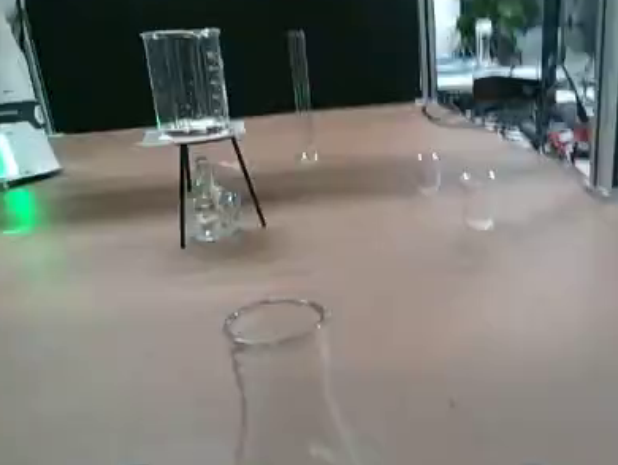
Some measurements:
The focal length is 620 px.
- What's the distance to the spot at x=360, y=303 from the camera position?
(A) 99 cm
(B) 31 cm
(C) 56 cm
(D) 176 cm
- (C)
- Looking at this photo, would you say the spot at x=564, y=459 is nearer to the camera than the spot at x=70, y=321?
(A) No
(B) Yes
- (B)
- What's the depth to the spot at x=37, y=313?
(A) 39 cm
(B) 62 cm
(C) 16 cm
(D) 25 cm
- (B)
